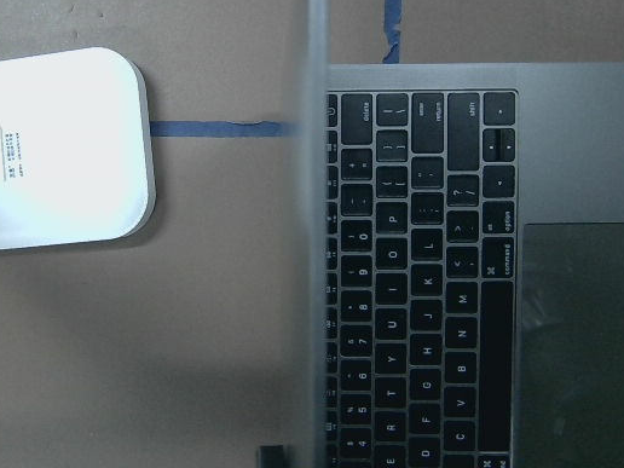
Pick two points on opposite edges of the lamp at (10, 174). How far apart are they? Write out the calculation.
True size ≈ 12.1 cm
Edges: (0, 62), (17, 248)
Size in the image = √((17 − 0)² + (248 − 62)²) = 187 px
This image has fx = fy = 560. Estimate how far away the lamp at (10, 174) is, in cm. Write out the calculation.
Depth = focal length × true size ÷ size in the image = 560 × 12.1 ÷ 187 = 36.2 cm
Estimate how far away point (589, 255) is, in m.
0.29
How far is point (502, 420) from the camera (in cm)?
29.3
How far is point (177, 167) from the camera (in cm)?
35.6
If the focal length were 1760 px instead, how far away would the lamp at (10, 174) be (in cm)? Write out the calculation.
Depth = focal length × true size ÷ size in the image = 1760 × 12.1 ÷ 187 = 113.9 cm
